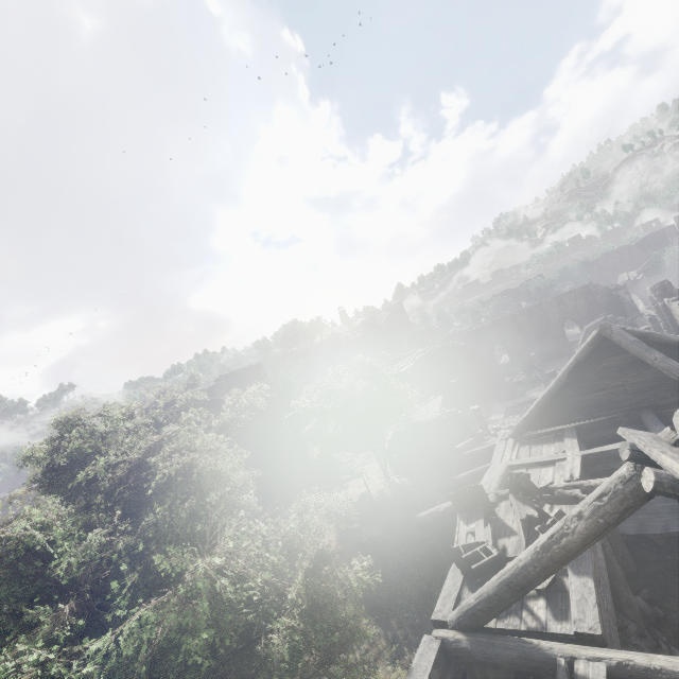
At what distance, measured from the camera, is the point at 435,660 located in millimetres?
5816

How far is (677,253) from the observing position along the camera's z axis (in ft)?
204

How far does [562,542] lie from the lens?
4957mm

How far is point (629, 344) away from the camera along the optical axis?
10.8 m

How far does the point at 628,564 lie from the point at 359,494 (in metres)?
11.9

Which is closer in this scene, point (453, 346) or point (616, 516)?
point (616, 516)

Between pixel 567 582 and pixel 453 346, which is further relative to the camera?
pixel 453 346

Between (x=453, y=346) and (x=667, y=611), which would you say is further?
(x=453, y=346)

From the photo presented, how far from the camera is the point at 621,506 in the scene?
447 cm

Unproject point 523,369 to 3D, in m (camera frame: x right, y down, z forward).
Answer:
(21.67, 3.56, 39.97)

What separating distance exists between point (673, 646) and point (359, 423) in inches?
518

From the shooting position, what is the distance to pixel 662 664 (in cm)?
447

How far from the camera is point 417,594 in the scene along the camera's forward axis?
11.0 meters

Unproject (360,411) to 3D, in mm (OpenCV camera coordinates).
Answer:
(1091, 3777, 17906)

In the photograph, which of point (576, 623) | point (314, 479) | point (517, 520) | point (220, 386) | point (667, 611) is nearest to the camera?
point (576, 623)

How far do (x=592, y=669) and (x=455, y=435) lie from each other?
48.2ft

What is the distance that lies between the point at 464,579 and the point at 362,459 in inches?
913

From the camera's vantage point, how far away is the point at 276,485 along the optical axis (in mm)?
21516

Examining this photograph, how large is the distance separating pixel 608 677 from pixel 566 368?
978 cm

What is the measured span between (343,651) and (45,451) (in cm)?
754

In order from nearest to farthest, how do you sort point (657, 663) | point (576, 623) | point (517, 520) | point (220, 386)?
point (657, 663) → point (576, 623) → point (517, 520) → point (220, 386)

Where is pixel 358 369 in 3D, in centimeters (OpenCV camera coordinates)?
(113, 184, 2070)

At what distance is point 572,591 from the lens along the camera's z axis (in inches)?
236
